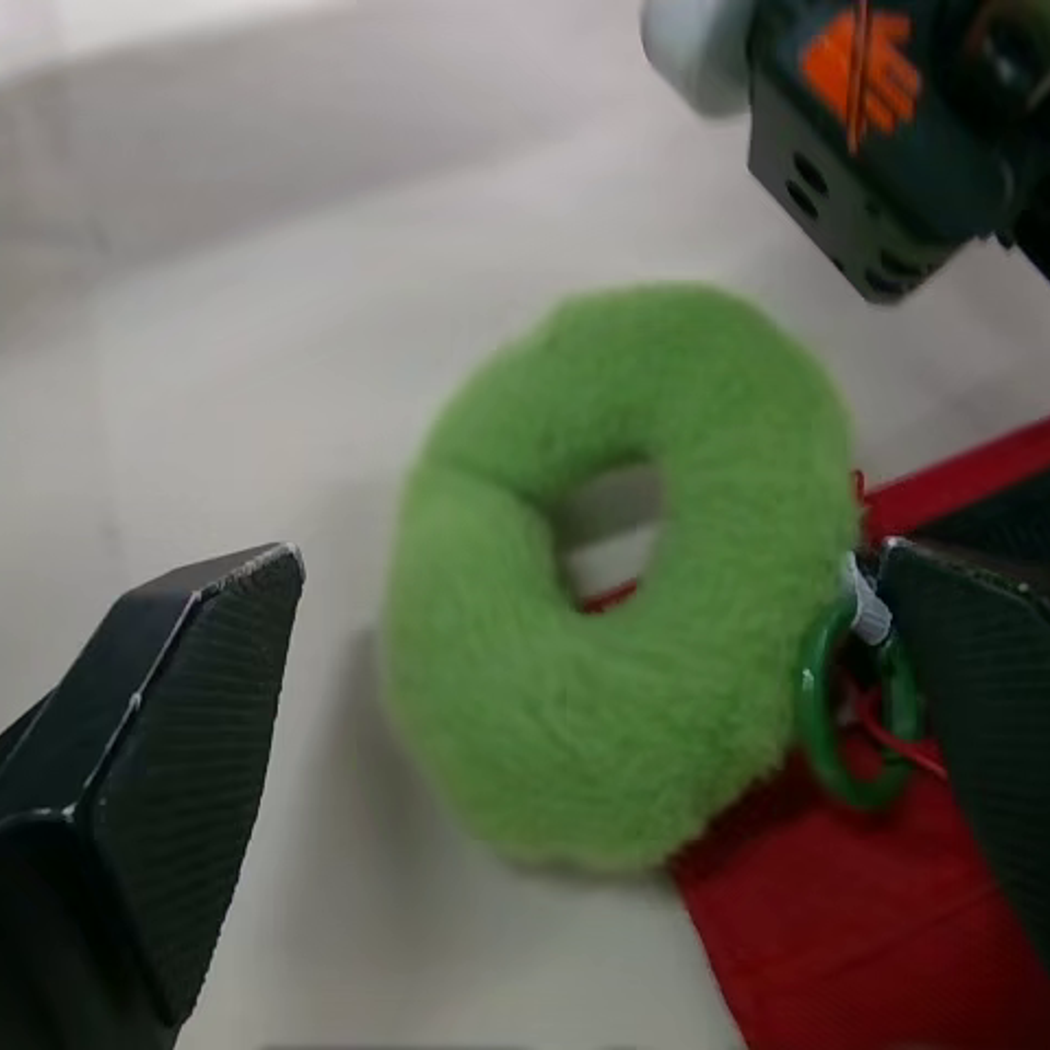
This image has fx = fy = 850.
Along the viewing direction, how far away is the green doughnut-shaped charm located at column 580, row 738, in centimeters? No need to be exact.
Around 10 centimeters
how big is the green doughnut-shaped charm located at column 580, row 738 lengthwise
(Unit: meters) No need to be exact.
Around 0.08 meters
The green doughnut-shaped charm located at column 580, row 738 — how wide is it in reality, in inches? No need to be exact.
Around 2 inches
